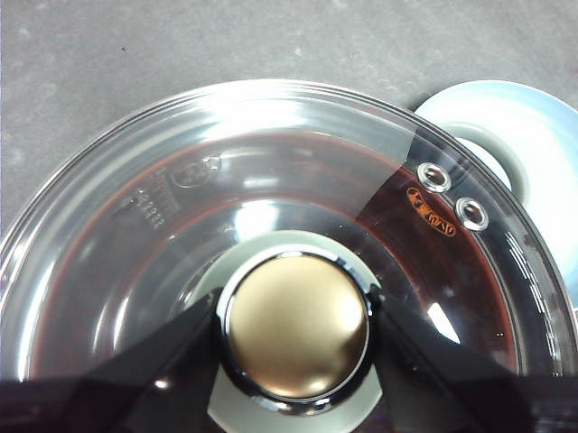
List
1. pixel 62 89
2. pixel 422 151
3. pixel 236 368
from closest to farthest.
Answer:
pixel 236 368 < pixel 422 151 < pixel 62 89

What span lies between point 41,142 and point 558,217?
0.437 meters

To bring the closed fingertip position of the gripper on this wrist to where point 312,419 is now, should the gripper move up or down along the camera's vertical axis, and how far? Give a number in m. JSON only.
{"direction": "down", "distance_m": 0.029}

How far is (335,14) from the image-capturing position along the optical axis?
0.418 meters

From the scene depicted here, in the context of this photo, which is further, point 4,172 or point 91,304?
point 4,172

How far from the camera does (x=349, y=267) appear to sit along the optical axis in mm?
112

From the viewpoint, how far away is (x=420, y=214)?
0.187 metres

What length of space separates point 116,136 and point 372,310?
13.6 centimetres

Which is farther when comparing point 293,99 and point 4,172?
point 4,172

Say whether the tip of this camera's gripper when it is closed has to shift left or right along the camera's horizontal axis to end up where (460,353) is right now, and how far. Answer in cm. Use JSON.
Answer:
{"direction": "right", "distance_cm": 3.4}

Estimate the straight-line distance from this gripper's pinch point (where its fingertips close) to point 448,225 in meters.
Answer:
0.092

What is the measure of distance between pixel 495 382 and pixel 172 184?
158 millimetres

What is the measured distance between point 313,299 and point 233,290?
22 mm

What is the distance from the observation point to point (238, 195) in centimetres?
19.5

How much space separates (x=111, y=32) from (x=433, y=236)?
355 millimetres

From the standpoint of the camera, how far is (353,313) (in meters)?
0.108

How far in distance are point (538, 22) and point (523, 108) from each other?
135mm

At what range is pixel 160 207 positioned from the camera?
0.187m

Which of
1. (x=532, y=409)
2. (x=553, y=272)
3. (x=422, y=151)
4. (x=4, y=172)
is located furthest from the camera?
(x=4, y=172)

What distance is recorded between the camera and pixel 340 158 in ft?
0.640

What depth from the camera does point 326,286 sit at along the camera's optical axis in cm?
10.9

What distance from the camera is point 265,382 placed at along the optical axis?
102 mm

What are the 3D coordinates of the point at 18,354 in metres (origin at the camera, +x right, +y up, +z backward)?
(-0.108, -0.053, -0.159)

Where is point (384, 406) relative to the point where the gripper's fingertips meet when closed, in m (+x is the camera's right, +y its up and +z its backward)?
(0.029, -0.034, -0.015)

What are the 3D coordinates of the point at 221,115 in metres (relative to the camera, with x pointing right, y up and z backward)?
(-0.035, 0.048, -0.193)

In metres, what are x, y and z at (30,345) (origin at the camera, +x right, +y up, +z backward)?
(-0.105, -0.051, -0.162)

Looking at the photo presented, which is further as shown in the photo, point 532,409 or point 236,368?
point 236,368
